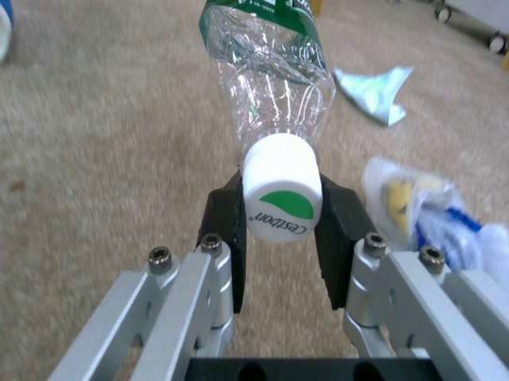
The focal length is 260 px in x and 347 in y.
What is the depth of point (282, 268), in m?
0.198
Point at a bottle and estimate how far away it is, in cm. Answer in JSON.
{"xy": [262, 43], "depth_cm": 13.3}
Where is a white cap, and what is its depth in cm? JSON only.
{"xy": [281, 186], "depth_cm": 9.9}
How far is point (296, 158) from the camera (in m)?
0.103
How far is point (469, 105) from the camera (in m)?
0.532
